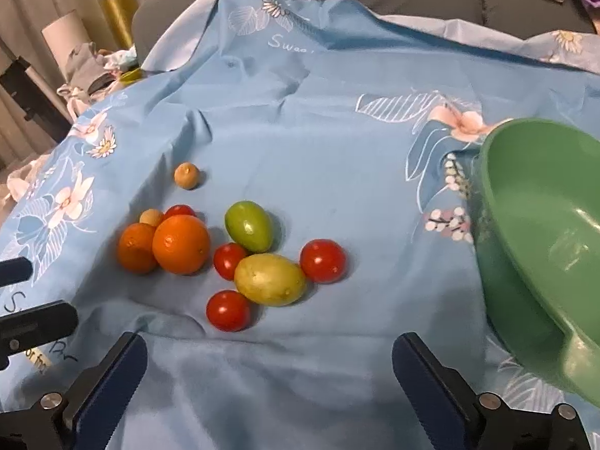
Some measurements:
Would moving the gripper leftward in the image take it from the yellow-green fruit at 270,279 toward the white cylinder at 65,31? yes
If something is placed just right of the green fruit at 249,225 in the picture, is it on the side of the green fruit at 249,225 that faces the white cylinder at 65,31? no
